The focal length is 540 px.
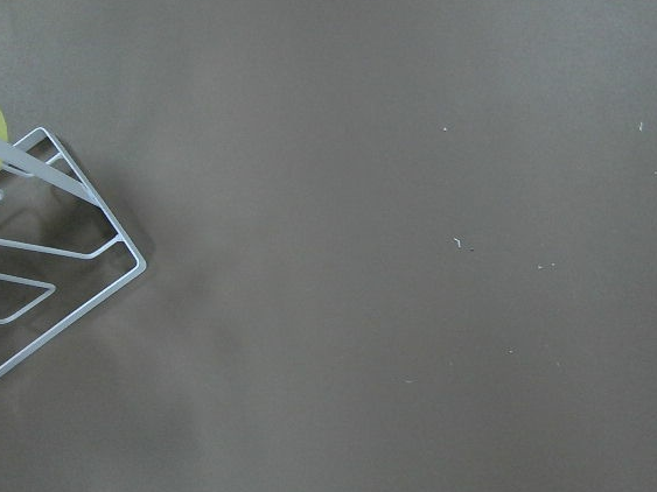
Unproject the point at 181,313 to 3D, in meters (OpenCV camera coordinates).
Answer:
(-0.105, 0.048, 0.391)

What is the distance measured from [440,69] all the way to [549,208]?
13.4 centimetres

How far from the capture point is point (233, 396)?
14.96 inches

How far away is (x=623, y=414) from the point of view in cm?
36.9

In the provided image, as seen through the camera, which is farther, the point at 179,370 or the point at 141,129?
the point at 141,129

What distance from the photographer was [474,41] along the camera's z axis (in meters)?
0.417

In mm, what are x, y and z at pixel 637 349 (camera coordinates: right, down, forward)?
(217, 72, 375)

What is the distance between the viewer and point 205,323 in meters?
0.389

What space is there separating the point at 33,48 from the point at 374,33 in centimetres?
26.7

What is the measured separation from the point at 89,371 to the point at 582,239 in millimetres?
364

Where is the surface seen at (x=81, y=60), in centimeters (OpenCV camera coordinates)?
(-19.3, -14.5, 42.5)

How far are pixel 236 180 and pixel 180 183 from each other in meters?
0.042

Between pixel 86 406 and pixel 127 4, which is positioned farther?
pixel 127 4

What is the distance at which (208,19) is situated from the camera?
0.428 meters

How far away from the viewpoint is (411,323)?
38.4 cm

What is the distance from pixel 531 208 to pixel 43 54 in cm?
39.3

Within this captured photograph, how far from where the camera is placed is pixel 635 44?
41.2 centimetres

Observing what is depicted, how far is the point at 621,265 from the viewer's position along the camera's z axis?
385 millimetres

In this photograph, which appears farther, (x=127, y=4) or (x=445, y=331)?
(x=127, y=4)

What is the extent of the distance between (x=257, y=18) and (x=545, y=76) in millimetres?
228

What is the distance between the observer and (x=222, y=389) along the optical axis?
38.1cm
